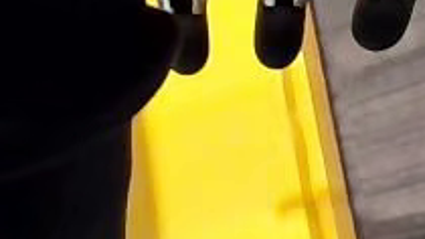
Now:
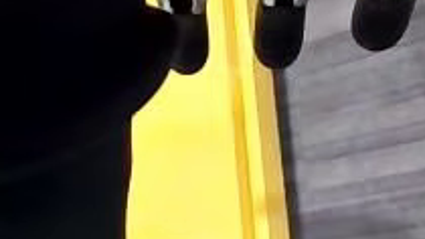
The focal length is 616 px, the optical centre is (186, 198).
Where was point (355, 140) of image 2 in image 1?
[415, 169]
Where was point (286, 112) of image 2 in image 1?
[339, 145]
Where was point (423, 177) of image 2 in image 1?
out of view
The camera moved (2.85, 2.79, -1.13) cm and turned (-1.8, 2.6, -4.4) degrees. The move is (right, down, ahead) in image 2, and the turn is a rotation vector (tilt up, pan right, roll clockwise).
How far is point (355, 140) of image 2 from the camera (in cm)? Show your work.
Same point in image 1: (415, 169)
Lens distortion: small
With the camera's turn undone = (415, 169) rotated by (1.8, -2.6, 4.4) degrees = (386, 167)
Shift in x = 386 - 355 = 31 px
Pixels from centre = 386 - 186 = 200 px
Depth = (focal length * move right - pixels from centre * move ahead) / shift = (616 * 2.85 - 200 * (-1.13)) / 31 = (1755.6 - (-226)) / 31 = 1981.6 / 31 = 63.9 cm
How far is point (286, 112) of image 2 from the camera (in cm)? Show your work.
Same point in image 1: (339, 145)
Lens distortion: small
With the camera's turn undone = (339, 145) rotated by (1.8, -2.6, 4.4) degrees = (314, 137)
Shift in x = 314 - 286 = 28 px
Pixels from centre = 314 - 186 = 128 px
Depth = (focal length * move right - pixels from centre * move ahead) / shift = (616 * 2.85 - 128 * (-1.13)) / 28 = (1755.6 - (-144.64)) / 28 = 1900.24 / 28 = 67.9 cm
